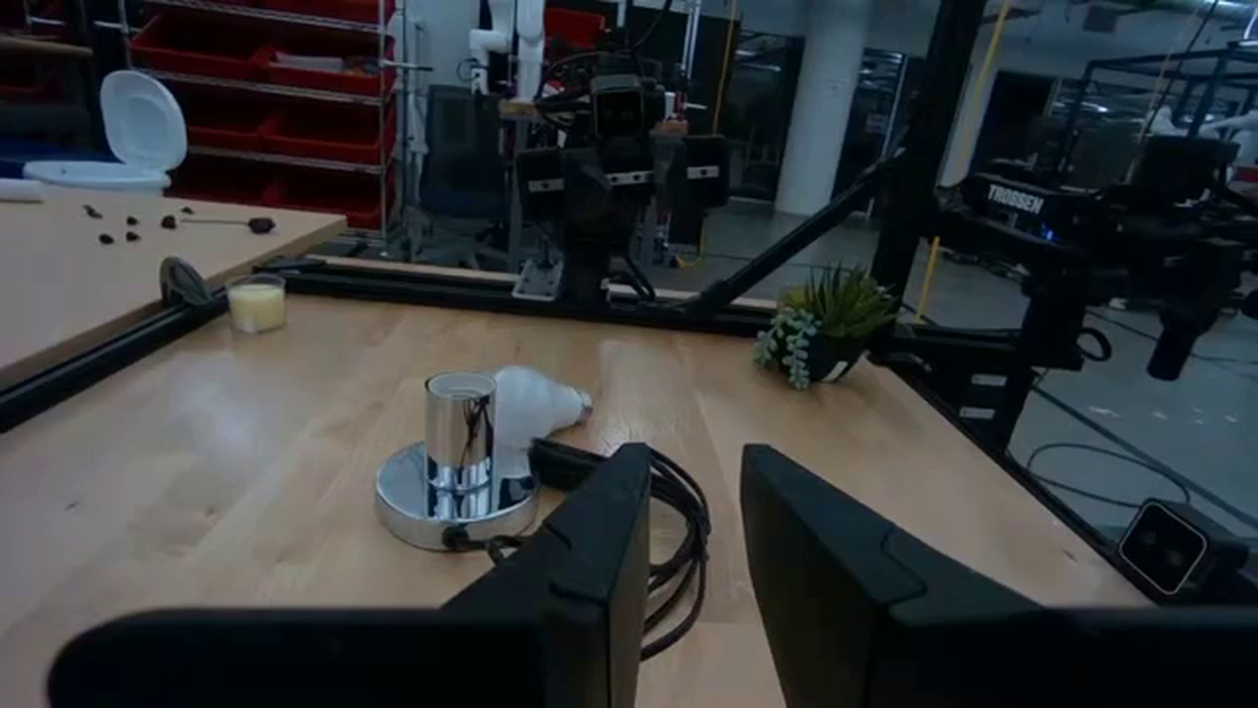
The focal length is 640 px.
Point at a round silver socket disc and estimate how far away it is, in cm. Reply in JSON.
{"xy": [421, 510], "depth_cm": 38.1}
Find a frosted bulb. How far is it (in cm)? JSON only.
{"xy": [539, 406], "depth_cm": 45.5}
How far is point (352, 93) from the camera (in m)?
2.249
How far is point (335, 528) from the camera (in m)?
0.370
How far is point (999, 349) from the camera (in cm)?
81.1
